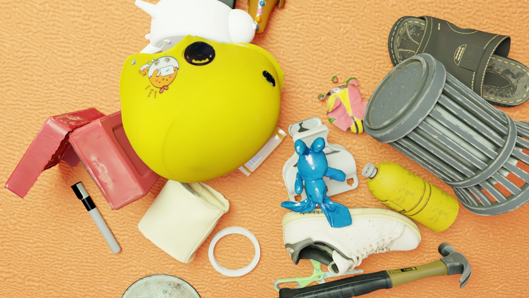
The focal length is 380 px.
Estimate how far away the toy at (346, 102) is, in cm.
63.2
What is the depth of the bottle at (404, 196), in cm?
65.1
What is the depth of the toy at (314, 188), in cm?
58.7
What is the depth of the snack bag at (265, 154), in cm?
64.9
